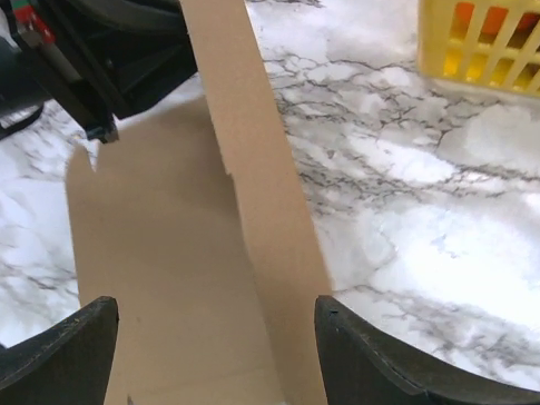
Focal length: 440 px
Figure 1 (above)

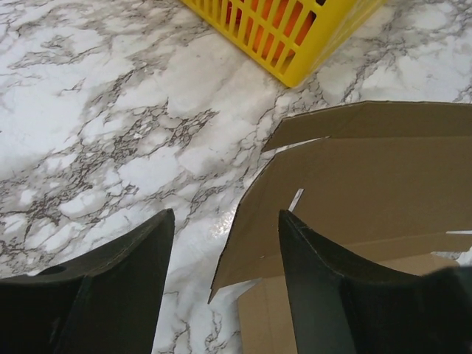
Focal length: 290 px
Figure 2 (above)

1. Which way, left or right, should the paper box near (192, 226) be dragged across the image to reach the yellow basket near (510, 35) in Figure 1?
right
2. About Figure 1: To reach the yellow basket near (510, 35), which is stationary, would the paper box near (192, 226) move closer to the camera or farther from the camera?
closer
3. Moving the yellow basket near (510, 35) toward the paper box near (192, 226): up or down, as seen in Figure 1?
down
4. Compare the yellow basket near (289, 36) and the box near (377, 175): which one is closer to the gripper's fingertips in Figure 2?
box
